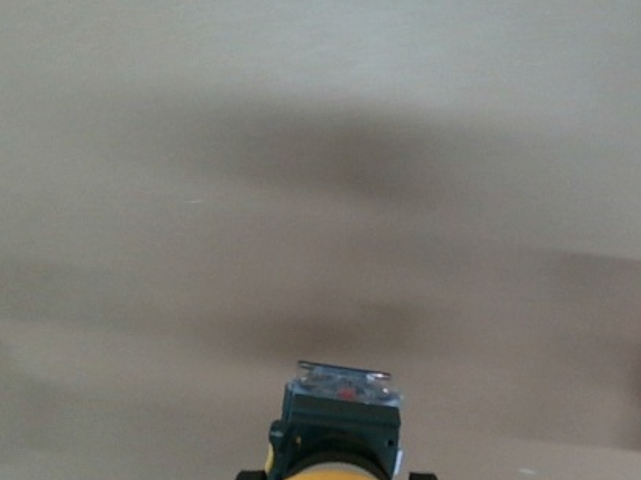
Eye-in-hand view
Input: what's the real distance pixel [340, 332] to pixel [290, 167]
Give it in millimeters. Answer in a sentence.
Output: The actual distance between pixel [340, 332] and pixel [290, 167] is close to 89 mm.
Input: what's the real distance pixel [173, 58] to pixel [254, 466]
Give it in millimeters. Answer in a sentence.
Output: The actual distance between pixel [173, 58] and pixel [254, 466] is close to 219 mm.
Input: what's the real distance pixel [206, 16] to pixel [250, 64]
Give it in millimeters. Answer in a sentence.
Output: The actual distance between pixel [206, 16] and pixel [250, 64] is close to 27 mm.
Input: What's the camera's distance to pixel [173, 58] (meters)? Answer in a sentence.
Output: From where the picture was taken, pixel [173, 58] is about 0.288 m away.
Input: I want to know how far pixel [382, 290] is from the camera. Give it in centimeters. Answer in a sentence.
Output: In camera coordinates, pixel [382, 290] has a depth of 30.8 cm.
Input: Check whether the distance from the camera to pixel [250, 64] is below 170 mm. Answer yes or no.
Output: No
